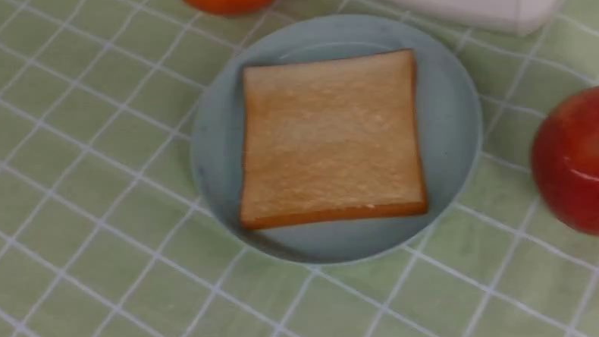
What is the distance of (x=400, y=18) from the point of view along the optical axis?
499 millimetres

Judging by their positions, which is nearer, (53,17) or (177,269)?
(177,269)

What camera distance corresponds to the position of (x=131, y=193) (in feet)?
1.564

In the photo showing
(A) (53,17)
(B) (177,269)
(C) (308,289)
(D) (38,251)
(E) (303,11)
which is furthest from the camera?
(A) (53,17)

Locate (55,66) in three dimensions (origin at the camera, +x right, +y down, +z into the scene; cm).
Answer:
(-18.3, -7.6, 55.7)

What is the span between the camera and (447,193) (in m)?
0.403

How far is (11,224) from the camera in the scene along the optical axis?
1.602ft

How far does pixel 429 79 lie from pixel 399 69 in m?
0.023

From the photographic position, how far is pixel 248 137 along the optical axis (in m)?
0.452

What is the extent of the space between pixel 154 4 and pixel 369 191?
0.261 metres

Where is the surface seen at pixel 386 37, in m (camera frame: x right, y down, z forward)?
(0.060, -0.090, 0.476)

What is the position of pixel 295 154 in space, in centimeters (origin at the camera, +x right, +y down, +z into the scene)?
(-0.2, -0.9, 43.4)

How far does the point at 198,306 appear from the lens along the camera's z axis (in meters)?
0.420

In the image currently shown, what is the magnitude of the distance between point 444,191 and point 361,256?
64 millimetres

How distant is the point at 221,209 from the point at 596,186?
0.225 m

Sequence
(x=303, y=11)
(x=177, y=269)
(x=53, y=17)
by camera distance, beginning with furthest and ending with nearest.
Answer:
(x=53, y=17) > (x=303, y=11) > (x=177, y=269)

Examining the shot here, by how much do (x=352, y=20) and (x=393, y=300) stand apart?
0.202 meters

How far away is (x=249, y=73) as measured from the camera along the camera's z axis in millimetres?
478

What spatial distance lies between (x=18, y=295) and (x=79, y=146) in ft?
0.364

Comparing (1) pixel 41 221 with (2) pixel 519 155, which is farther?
(1) pixel 41 221

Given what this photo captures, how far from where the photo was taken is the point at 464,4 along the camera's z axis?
0.432 m

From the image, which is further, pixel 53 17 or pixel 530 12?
pixel 53 17

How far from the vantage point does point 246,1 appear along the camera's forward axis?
502 mm
